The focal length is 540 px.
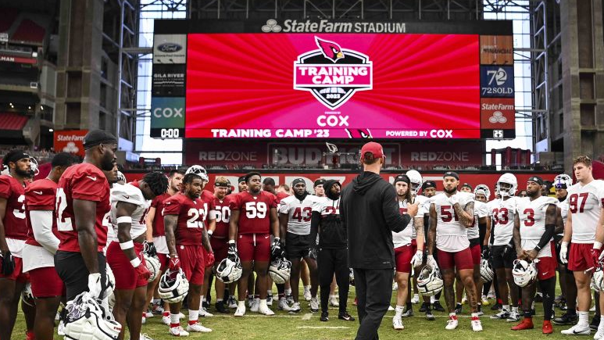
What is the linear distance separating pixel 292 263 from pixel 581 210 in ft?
15.9

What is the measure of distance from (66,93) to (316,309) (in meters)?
26.5

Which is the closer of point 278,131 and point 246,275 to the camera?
point 246,275

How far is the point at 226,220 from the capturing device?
9005 millimetres

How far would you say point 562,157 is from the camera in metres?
30.2

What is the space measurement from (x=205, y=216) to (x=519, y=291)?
481 centimetres

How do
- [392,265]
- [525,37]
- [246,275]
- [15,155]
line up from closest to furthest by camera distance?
[392,265] < [15,155] < [246,275] < [525,37]

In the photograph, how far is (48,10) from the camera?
40857 mm

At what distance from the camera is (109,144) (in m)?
4.64

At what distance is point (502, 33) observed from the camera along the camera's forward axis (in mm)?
27513

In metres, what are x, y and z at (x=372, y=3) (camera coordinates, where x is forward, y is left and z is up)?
(35.40, -4.67, 10.85)

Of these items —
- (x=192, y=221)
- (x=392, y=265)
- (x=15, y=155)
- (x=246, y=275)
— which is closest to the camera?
(x=392, y=265)

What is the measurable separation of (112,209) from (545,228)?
5.46 meters

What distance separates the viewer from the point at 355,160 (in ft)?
95.1

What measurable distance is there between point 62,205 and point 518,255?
564cm

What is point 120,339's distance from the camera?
4200 mm

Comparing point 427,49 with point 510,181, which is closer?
point 510,181

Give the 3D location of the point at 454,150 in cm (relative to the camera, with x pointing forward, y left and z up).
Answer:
(2960, -863, 111)

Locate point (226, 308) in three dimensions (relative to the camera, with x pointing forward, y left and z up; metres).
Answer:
(9.12, 1.25, -2.34)

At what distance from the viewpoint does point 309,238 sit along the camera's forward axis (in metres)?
9.37

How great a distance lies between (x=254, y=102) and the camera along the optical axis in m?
28.3

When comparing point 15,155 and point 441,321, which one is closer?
point 15,155

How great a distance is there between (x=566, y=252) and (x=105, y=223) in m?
5.84
